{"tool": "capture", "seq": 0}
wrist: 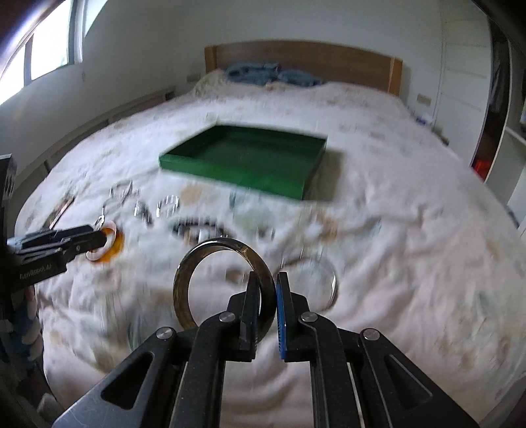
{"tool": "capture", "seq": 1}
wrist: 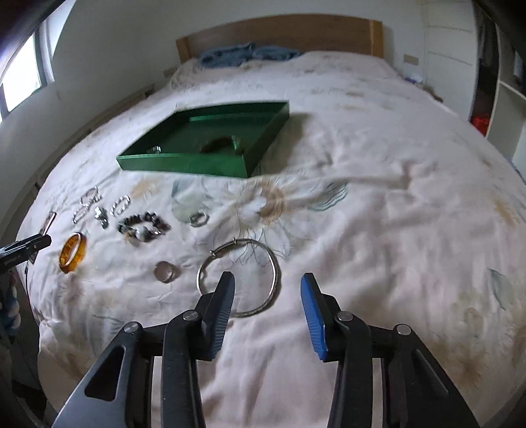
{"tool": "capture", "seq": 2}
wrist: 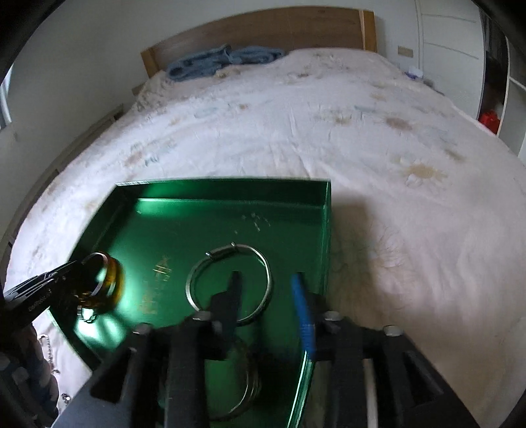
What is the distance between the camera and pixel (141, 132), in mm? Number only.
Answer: 535
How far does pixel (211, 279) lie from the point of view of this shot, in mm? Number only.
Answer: 161
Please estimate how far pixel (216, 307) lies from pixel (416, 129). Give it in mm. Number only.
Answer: 409
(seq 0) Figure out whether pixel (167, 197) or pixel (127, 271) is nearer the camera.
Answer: pixel (127, 271)
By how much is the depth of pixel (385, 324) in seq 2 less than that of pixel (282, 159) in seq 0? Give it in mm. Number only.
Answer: 283
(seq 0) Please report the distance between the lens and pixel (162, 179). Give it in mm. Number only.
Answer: 350
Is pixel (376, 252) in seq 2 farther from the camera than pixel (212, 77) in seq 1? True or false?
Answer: false
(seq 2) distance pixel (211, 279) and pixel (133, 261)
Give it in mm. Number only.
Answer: 105
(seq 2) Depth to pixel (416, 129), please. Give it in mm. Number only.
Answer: 270
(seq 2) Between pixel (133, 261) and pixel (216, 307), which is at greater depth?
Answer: pixel (133, 261)
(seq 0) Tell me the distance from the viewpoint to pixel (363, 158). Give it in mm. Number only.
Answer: 407
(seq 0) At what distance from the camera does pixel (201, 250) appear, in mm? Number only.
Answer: 128
